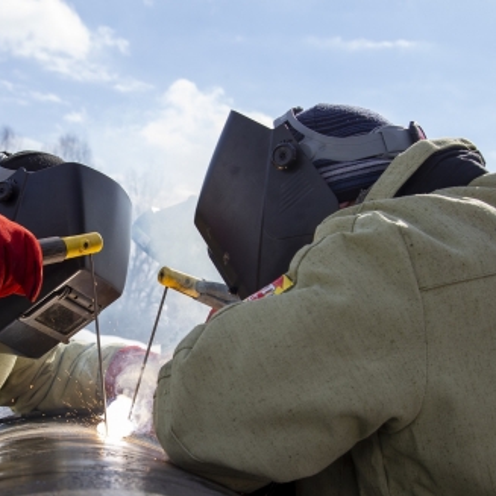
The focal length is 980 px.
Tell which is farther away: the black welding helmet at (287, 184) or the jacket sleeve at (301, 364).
Looks like the black welding helmet.
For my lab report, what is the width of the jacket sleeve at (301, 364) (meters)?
I'd say 0.183 meters.
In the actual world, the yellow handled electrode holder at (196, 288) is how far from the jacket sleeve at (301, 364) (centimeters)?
About 46.2 centimeters.
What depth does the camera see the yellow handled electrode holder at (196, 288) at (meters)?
I'd estimate 1.449 meters.
